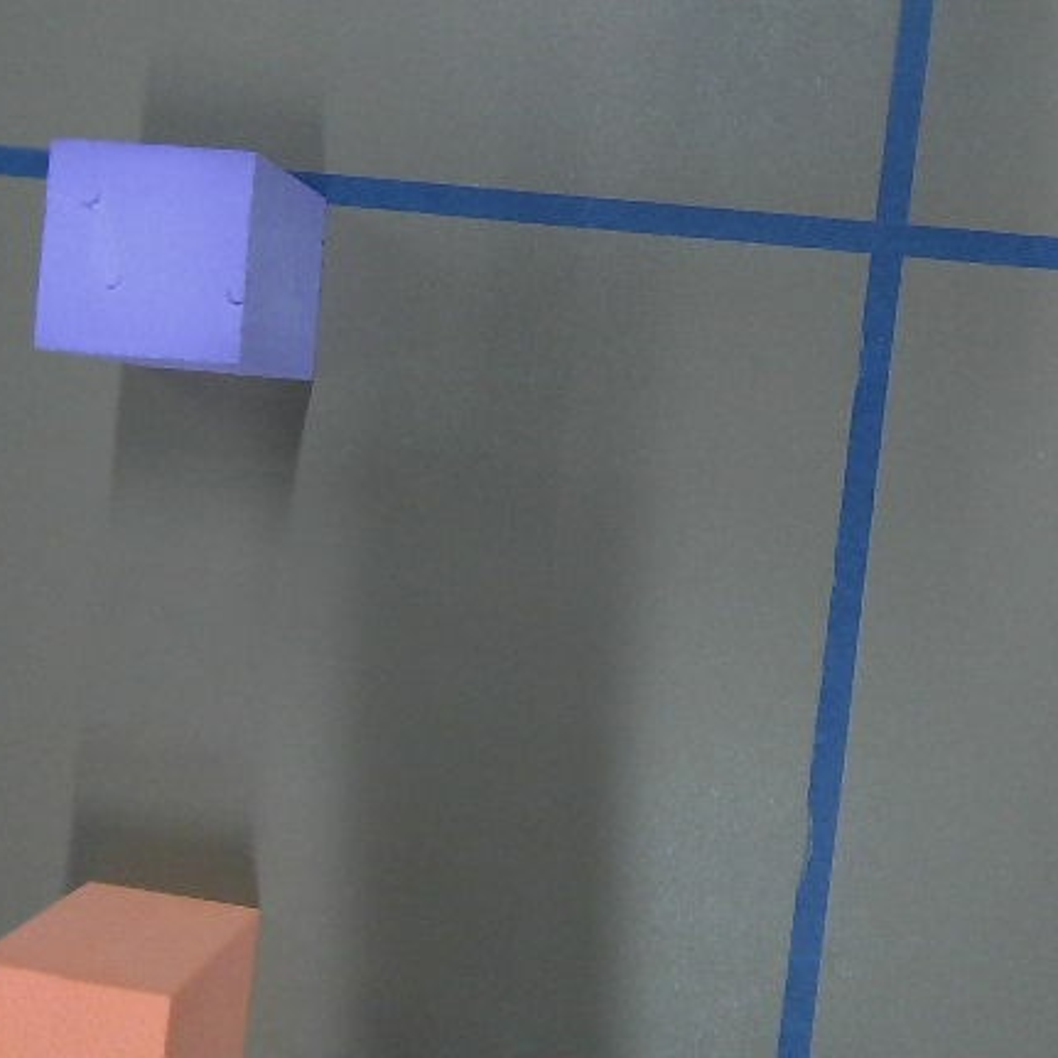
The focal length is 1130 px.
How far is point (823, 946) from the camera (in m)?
0.362
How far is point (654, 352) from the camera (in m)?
0.367
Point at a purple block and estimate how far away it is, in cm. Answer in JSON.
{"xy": [180, 249], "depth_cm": 31.9}
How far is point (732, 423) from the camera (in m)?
0.365
